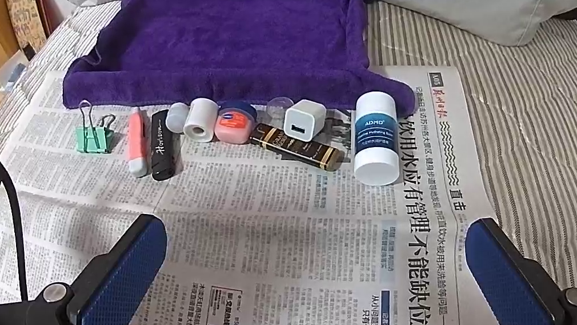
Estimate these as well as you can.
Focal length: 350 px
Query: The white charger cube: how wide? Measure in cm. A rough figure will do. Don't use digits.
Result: Three centimetres.
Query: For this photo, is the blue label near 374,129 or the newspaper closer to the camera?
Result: The newspaper.
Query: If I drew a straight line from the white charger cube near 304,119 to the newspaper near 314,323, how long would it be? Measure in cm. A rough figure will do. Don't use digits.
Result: Sixteen centimetres.
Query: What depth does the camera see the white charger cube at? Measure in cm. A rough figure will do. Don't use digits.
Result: Thirty centimetres.
